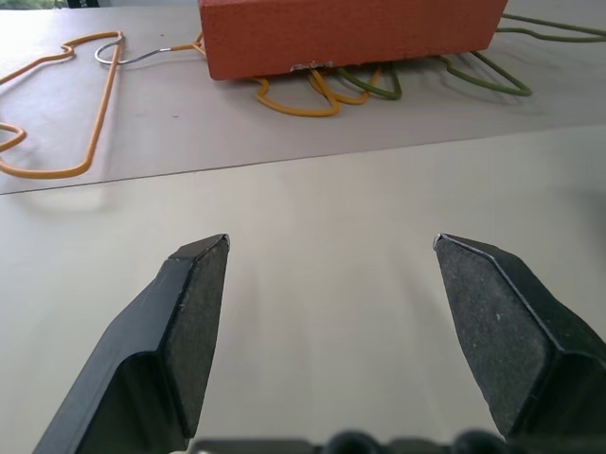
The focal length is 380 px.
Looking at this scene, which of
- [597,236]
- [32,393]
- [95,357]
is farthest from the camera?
[597,236]

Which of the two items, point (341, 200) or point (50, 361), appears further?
point (341, 200)

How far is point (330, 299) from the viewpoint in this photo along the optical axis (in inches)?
5.32

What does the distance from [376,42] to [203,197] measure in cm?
17.3

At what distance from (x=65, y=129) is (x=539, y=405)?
25.2 centimetres

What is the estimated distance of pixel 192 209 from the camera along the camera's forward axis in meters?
0.169

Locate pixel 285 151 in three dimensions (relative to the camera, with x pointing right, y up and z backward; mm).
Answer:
(-9, 42, -205)

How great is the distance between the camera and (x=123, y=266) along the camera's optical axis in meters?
0.145

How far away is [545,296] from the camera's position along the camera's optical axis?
69 millimetres

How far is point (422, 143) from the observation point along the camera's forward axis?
8.50 inches

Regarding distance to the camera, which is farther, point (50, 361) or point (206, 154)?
point (206, 154)

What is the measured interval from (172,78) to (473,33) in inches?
8.70

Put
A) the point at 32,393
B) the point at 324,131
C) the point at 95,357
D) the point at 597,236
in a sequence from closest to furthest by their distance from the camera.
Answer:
the point at 95,357 → the point at 32,393 → the point at 597,236 → the point at 324,131

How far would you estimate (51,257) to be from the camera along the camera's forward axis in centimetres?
14.8

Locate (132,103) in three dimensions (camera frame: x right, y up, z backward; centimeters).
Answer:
(-11.1, 8.2, -24.1)

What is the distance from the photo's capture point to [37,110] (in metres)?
0.231

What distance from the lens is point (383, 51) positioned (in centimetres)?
26.3

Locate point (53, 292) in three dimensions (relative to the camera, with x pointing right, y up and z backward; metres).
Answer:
(-0.091, -0.023, -0.135)

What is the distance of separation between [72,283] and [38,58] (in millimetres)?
249

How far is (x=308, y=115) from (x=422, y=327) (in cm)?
15.5

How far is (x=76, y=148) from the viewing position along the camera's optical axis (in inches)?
8.00

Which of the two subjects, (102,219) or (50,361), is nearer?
(50,361)

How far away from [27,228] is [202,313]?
130 mm
